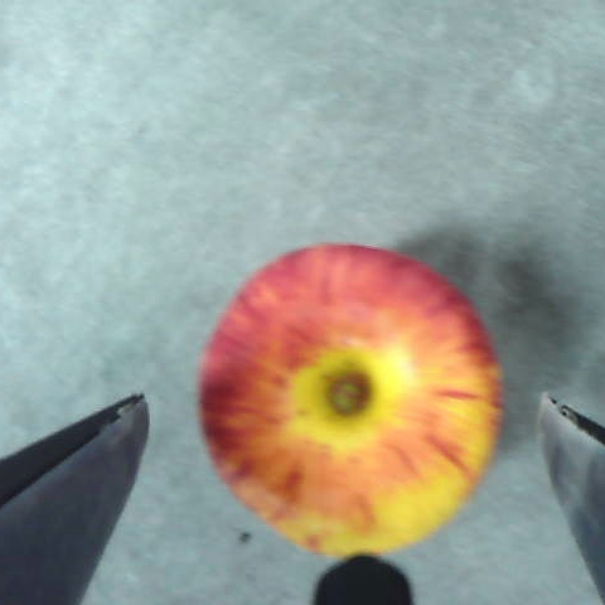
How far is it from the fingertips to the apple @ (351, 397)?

0.020 meters

